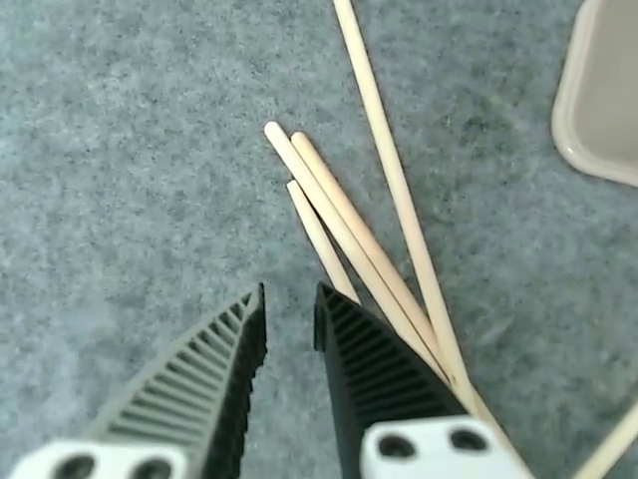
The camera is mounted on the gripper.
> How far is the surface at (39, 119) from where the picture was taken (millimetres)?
160 millimetres
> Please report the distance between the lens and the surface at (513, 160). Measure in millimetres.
163 millimetres
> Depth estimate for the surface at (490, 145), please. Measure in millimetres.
163 millimetres
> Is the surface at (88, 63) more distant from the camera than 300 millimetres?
no
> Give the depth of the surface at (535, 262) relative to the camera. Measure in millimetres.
159 millimetres
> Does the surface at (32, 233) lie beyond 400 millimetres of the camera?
no
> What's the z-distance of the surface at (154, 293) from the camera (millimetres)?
154 millimetres
